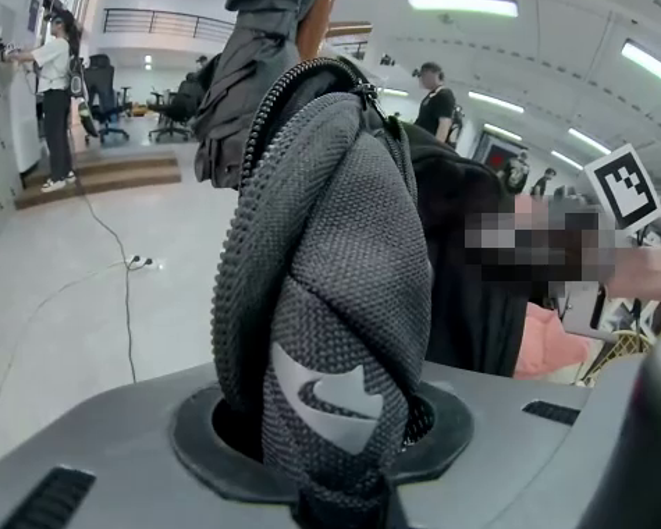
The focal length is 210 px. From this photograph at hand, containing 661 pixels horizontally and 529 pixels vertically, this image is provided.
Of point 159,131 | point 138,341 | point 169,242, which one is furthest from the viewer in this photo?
point 159,131

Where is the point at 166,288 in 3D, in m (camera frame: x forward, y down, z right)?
(0.873, 0.137, -0.810)

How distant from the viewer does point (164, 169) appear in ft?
5.684

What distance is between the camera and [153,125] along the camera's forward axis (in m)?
2.112

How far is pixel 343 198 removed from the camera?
0.062 metres

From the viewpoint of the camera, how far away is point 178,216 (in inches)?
52.61

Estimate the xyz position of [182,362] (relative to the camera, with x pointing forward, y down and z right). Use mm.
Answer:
(673, 394, -560)

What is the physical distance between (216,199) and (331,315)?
6.639 ft

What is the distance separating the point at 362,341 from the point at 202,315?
3.319ft

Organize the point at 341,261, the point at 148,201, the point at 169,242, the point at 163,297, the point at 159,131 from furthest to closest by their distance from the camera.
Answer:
the point at 159,131, the point at 148,201, the point at 169,242, the point at 163,297, the point at 341,261

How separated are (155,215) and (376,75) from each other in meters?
3.821

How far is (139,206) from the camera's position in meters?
1.266

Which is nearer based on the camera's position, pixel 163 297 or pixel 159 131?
pixel 163 297

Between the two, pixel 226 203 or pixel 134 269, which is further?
pixel 226 203

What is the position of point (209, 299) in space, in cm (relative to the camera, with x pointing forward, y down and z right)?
(92.7, 18.2, -58.4)

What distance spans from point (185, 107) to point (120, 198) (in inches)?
65.47

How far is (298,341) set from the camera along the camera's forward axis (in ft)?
0.176

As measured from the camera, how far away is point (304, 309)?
0.181 ft

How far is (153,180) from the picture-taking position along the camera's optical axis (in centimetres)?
157.0

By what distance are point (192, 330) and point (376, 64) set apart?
4.621 meters

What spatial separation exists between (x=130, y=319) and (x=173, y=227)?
0.770 meters

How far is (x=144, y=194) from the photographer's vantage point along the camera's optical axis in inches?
55.65

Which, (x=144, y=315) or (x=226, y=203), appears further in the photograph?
(x=226, y=203)
